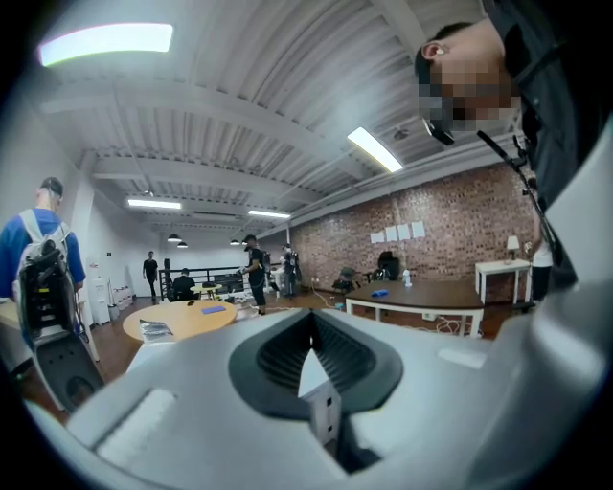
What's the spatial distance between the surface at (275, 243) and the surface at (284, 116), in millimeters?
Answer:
3921 mm
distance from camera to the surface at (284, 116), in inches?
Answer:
56.5 in
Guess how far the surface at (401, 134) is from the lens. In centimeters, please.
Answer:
116.4 cm
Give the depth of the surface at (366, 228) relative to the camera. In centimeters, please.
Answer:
298.4 cm
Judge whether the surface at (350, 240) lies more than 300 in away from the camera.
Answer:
No
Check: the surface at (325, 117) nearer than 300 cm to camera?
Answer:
Yes
